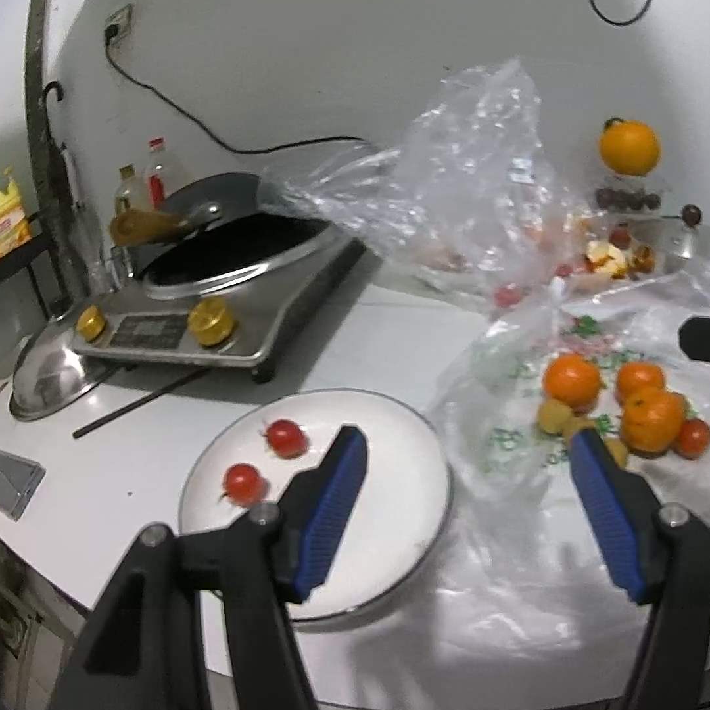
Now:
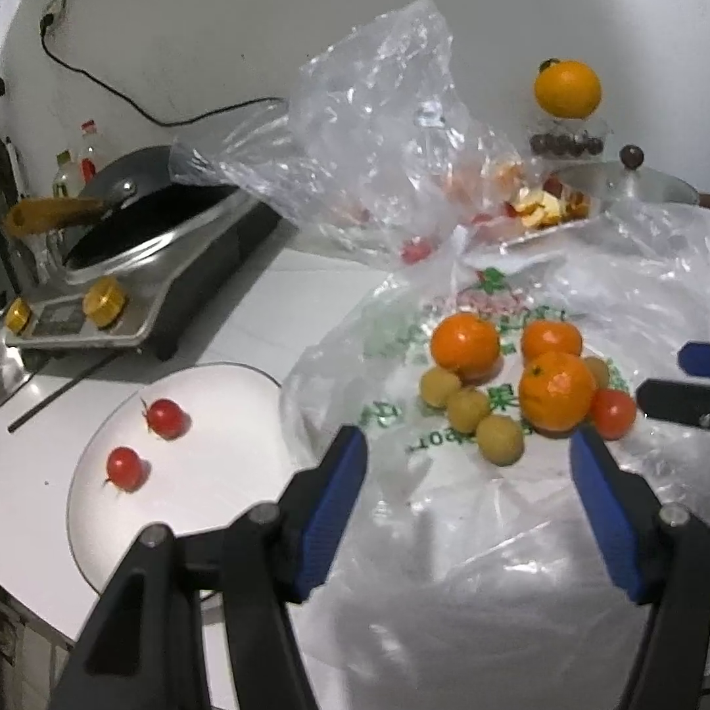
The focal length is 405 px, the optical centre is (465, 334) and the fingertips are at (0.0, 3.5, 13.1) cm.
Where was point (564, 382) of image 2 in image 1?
[663, 411]
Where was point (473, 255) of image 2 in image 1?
[571, 304]
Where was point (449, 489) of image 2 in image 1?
[568, 501]
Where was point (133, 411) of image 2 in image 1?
[248, 429]
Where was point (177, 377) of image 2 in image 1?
[296, 400]
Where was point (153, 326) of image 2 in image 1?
[270, 350]
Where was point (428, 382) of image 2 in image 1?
[546, 412]
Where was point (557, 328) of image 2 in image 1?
[648, 368]
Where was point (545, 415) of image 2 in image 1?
[646, 438]
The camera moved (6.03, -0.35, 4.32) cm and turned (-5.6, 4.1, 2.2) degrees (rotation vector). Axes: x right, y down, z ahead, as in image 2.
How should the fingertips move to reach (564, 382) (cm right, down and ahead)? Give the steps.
In image 1: (663, 411)
Lens distortion: too large to triangulate
Depth ≈ 21.1 cm
Right of the camera ≈ 5.3 cm
Down from the camera ≈ 2.6 cm
Offset = (right, down, depth) − fingertips = (5.3, 2.6, 21.1) − (0.0, 3.5, 13.1) = (5.3, -0.9, 8.0) cm
Between the fingers? no
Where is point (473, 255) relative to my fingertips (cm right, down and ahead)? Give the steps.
In image 1: (571, 304)
Lens distortion: small
Corrected for the turn = (571, 304) rotated by (5.6, -4.1, -2.2) degrees = (540, 261)
Parallax in x = 540 − 473 = 67 px
Pixels from centre = 540 − 465 = 75 px
Depth = (focal length × move right − pixels from centre × move ahead) / parallax = (405 × 6.03 − 75 × 4.32) / 67 = (2442.15 − 324) / 67 = 2118.15 / 67 = 31.6 cm
Right of the camera = (x − centre x) × depth / focal length = (473 − 465) × 31.6 / 405 = 0.6 cm
Down from the camera = (y − centre y) × depth / focal length = (255 − 334) × 31.6 / 405 = -6.2 cm
Offset = (right, down, depth) − fingertips = (0.6, -6.2, 31.6) − (0.0, 3.5, 13.1) = (0.6, -9.7, 18.5) cm
Between the fingers? no
